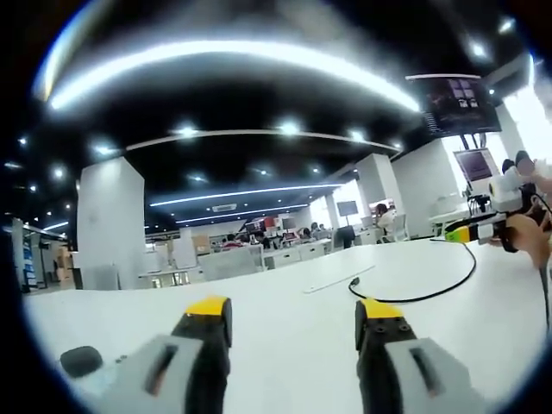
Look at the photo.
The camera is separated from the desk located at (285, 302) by 46.8 cm.
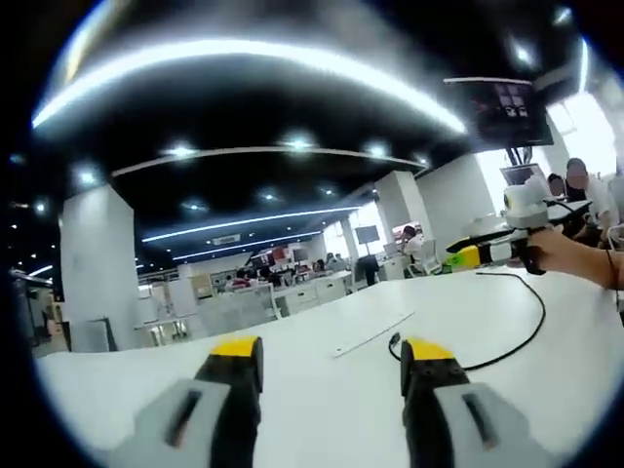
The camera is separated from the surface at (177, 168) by 256.6 cm.
